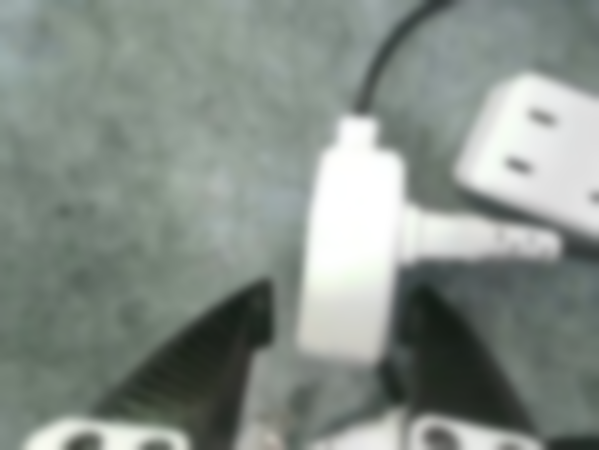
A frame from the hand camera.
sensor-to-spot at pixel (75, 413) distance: 14cm
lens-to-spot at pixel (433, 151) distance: 12cm
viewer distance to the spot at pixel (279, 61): 12cm
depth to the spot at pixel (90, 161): 12cm
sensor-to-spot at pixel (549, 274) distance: 12cm
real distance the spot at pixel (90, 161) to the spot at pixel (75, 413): 8cm
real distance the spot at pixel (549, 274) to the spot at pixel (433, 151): 5cm
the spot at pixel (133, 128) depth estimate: 12cm
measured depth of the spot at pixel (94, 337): 13cm
